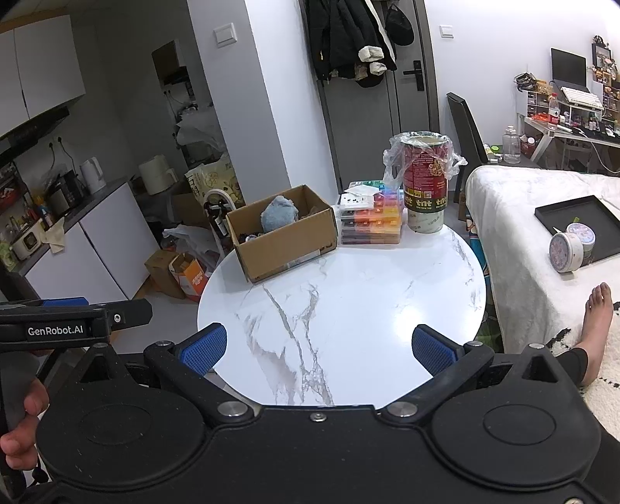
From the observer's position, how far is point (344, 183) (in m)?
2.21

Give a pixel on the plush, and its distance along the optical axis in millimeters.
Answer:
(279,212), 623 millimeters

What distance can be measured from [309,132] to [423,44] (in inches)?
38.88

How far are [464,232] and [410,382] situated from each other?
1601 mm

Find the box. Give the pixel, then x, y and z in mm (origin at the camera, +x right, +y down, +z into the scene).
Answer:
(286, 248), at (-62, -15, 564)

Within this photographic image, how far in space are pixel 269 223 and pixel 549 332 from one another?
0.82m

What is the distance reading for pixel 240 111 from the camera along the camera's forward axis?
1.05m

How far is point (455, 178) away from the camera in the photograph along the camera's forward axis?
76.15 inches

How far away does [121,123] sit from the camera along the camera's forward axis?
6.184ft

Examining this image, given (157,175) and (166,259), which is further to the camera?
(157,175)

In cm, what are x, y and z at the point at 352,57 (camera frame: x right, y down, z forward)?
(19.7, -114.3, 137.1)

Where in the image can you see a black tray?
(606,232)

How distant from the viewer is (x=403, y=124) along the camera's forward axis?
1795 mm

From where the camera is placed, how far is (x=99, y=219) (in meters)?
1.39

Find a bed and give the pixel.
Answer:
(534, 248)

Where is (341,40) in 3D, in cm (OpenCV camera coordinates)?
(13.0, -123.1, 131.8)

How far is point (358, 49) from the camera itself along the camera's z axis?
1.31 metres

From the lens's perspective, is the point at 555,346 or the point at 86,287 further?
the point at 86,287

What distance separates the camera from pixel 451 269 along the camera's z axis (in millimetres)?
509

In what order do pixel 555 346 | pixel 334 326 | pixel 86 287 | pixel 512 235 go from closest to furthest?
pixel 334 326 < pixel 555 346 < pixel 512 235 < pixel 86 287

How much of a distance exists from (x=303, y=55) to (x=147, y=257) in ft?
5.60
